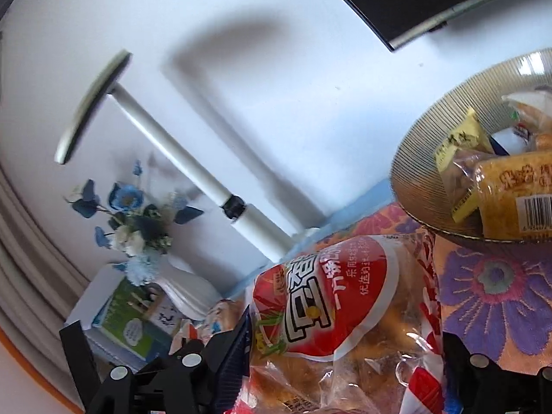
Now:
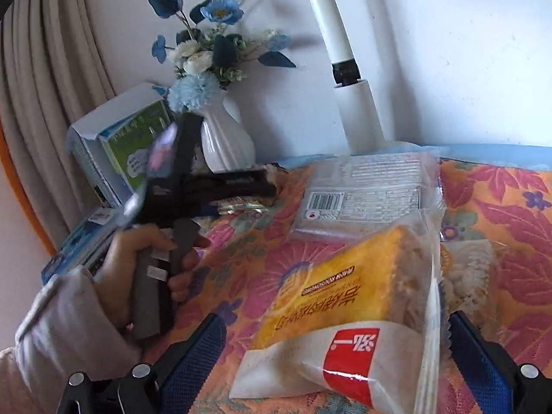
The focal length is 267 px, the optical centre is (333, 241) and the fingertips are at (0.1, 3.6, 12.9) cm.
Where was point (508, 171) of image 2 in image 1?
[382, 213]
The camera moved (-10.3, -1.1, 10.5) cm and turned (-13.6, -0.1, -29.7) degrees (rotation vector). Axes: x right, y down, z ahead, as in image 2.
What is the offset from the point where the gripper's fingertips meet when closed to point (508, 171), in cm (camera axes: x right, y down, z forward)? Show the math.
Same point in image 1: (382, 213)
Lens distortion: too large to triangulate
Estimated depth ~ 23.1 cm
Right of the camera ~ 18.6 cm
Down from the camera ~ -7.3 cm
From the fingertips = (right, down, depth) - fingertips = (18.6, -7.3, 23.1) - (0.1, 3.6, 12.9) = (18.5, -10.9, 10.2) cm
Between the fingers? no
